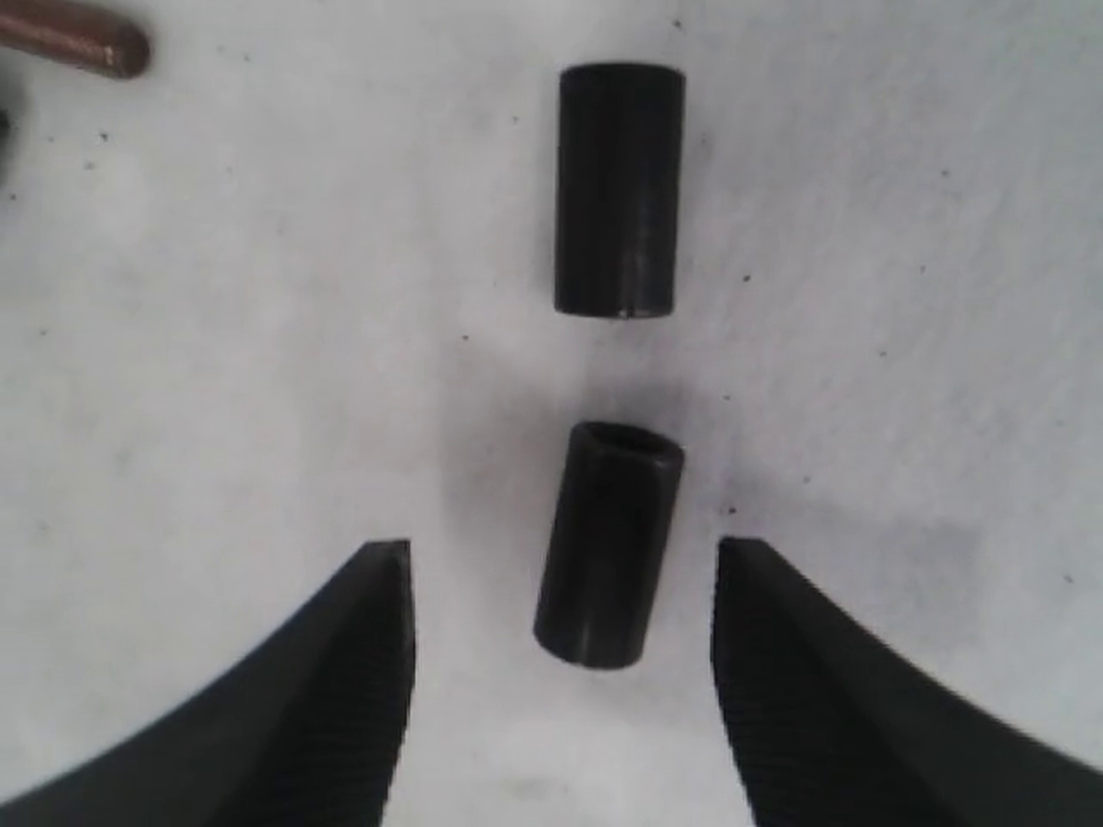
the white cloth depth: 12.8 cm
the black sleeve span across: 1.7 cm
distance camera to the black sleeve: 12.7 cm
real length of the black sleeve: 3.7 cm
